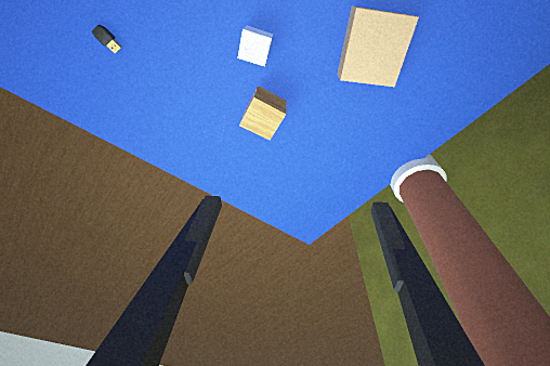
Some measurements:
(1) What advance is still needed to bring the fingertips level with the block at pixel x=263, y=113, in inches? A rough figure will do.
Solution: 8 inches
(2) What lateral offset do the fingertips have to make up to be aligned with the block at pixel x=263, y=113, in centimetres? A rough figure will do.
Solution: 5 centimetres to the left
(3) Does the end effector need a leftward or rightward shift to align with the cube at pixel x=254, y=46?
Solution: left
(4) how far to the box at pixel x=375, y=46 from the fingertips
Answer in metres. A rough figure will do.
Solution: 0.25 metres
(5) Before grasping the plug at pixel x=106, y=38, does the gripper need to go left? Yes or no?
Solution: yes
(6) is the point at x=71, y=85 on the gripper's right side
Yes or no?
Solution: no
